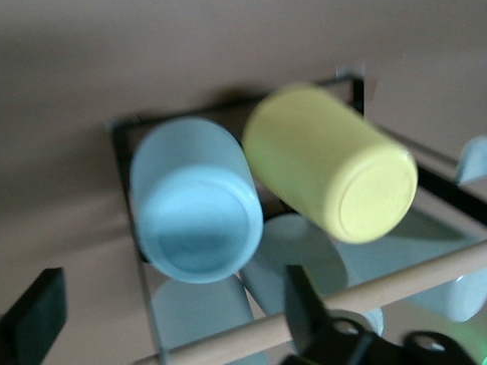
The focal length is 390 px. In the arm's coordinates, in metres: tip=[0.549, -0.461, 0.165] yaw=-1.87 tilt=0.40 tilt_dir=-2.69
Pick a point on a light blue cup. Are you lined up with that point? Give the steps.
Light blue cup: at (196, 207)
Where the gripper would land: (166, 245)
Offset right in the picture ≈ 0.014 m
Offset up in the picture ≈ 0.018 m
Picture right, in the arm's axes = (cos(yaw), sin(yaw)) = (cos(-1.87), sin(-1.87)) = (-0.295, -0.956)
Picture up, in the arm's axes = (-sin(yaw), cos(yaw)) = (0.956, -0.295)
Move = offset right * picture right + offset up * picture up = 0.014 * (-0.295, -0.956) + 0.018 * (0.956, -0.295) = (0.013, -0.019) m
Goal = tip + move = (0.549, -0.461) + (0.013, -0.019) = (0.562, -0.480) m
Distance to move = sqrt(0.013^2 + (-0.019)^2) = 0.023 m
Lined up (within 0.02 m)? 0.023 >= 0.02, so no
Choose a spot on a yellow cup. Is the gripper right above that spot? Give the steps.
Yellow cup: at (333, 165)
Where the gripper would land: (166, 245)
Offset right in the picture ≈ 0.087 m
Offset up in the picture ≈ 0.028 m
Picture right, in the arm's axes = (cos(yaw), sin(yaw)) = (cos(-1.87), sin(-1.87)) = (-0.295, -0.956)
Picture up, in the arm's axes = (-sin(yaw), cos(yaw)) = (0.956, -0.295)
Move = offset right * picture right + offset up * picture up = 0.087 * (-0.295, -0.956) + 0.028 * (0.956, -0.295) = (0.001, -0.091) m
Goal = tip + move = (0.549, -0.461) + (0.001, -0.091) = (0.550, -0.552) m
Distance to move = sqrt(0.001^2 + (-0.091)^2) = 0.091 m
Lined up (within 0.02 m)? 0.091 >= 0.02, so no
